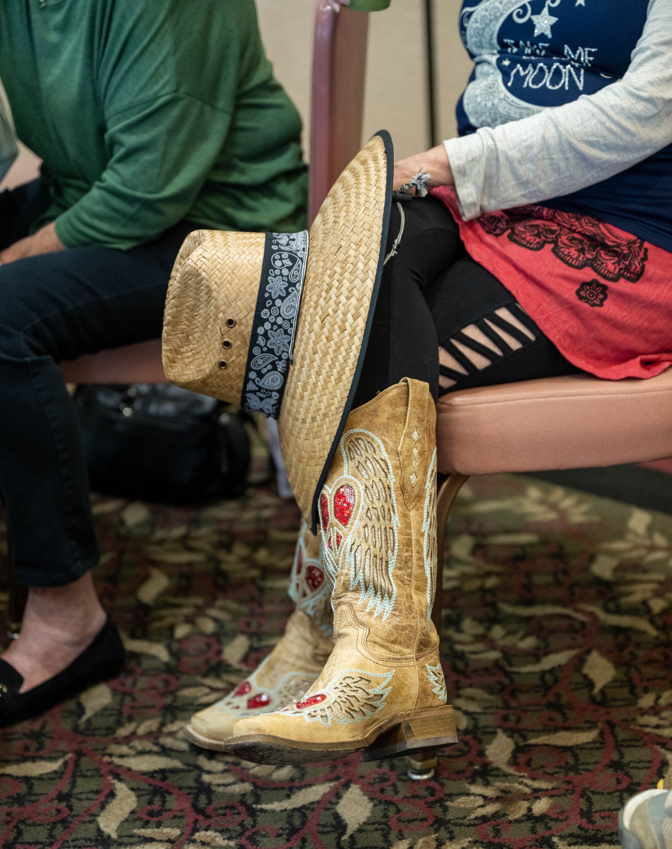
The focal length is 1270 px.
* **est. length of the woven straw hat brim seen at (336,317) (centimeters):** 39
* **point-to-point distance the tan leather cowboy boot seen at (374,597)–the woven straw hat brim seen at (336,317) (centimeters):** 27
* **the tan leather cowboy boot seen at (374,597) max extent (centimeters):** 36
